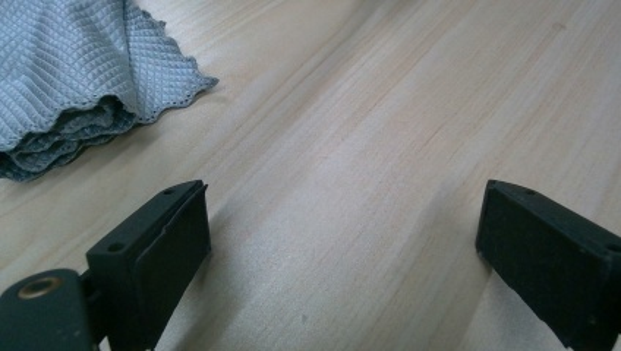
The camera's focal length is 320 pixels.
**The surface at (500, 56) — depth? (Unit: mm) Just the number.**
140

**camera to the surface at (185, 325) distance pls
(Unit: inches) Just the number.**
4

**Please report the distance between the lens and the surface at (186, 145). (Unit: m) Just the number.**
0.12

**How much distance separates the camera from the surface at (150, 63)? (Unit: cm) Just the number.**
13

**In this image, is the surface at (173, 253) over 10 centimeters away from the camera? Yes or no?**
No.

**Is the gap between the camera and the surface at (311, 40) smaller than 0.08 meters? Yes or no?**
No.

